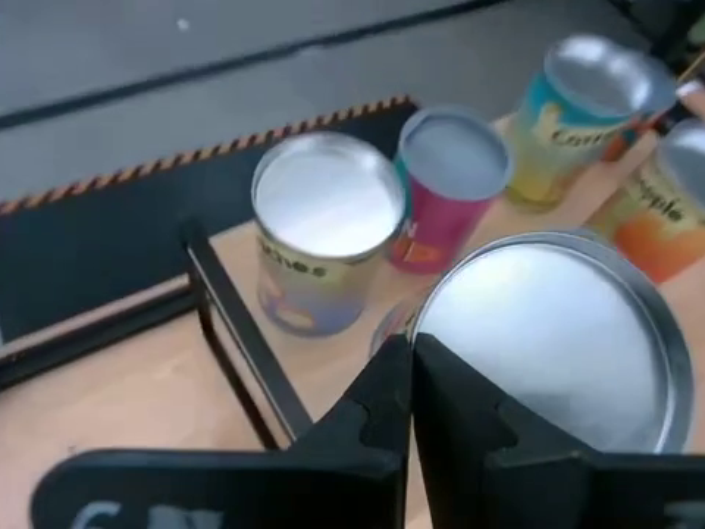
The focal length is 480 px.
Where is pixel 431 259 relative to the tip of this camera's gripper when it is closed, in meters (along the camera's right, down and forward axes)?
(0.036, -0.023, 0.186)

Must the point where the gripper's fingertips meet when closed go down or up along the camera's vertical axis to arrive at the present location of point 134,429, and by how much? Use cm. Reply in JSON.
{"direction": "down", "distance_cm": 11.0}

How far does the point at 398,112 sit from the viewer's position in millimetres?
1814

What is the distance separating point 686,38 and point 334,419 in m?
2.654

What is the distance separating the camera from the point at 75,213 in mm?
1393

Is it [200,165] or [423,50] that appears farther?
[423,50]

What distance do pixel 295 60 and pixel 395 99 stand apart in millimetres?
426

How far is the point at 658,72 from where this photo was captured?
37.5cm

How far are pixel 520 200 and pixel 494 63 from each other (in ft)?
6.542

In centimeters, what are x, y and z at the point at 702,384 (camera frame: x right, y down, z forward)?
(35.7, 12.2, 47.0)

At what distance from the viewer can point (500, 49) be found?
84.25 inches

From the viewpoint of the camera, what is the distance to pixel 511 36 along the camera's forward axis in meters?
2.205

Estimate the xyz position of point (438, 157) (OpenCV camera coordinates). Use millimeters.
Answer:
(47, -58, 259)

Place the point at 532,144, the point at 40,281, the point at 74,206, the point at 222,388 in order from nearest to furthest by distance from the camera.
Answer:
the point at 532,144
the point at 222,388
the point at 40,281
the point at 74,206

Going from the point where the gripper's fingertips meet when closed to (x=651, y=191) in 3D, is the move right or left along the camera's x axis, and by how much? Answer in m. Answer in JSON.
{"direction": "right", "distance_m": 0.156}

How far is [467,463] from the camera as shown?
64mm

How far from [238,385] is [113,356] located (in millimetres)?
107

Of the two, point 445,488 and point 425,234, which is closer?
point 445,488

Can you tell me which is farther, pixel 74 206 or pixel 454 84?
pixel 454 84

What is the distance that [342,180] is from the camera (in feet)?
0.708

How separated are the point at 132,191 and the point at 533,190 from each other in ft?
4.550

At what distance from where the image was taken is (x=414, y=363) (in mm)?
91

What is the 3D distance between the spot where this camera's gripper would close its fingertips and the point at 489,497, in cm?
5.4

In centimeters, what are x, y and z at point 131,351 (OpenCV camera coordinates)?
(-18.7, 7.4, 40.3)

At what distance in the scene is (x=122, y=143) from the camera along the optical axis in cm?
156.6

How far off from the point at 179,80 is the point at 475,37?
1308mm

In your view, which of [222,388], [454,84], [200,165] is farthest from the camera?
[454,84]
